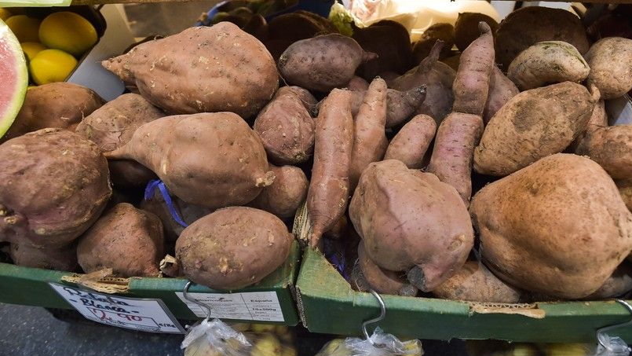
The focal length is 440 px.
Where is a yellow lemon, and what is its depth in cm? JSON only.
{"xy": [67, 33], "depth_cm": 62.3}
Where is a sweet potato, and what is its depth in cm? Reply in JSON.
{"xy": [556, 227], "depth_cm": 36.4}
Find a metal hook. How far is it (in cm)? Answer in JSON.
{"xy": [374, 318], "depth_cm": 41.6}
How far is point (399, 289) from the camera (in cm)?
41.4
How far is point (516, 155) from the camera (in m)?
0.440
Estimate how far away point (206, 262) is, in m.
0.382
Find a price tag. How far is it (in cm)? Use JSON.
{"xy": [122, 310], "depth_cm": 46.5}
